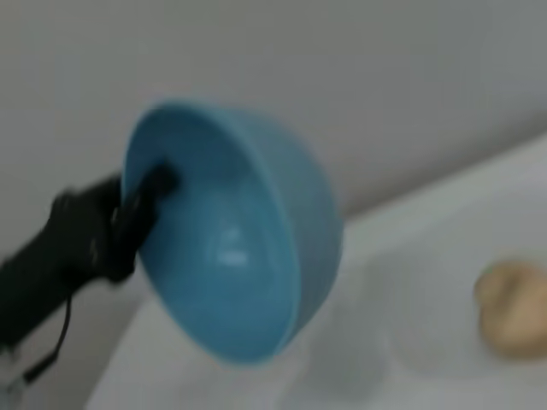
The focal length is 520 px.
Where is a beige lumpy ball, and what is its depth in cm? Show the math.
Location: (511, 288)
Opposite edges: (510, 261), (510, 357)
Size in pixels = 357 − 261 = 96 px
Actual size ≈ 5.4 cm
Distance = focal length × actual size ÷ size in pixels = 520 × 5.4 ÷ 96 = 29.2 cm
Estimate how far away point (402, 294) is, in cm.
43.2
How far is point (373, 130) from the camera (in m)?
0.48
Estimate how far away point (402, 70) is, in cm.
42.9
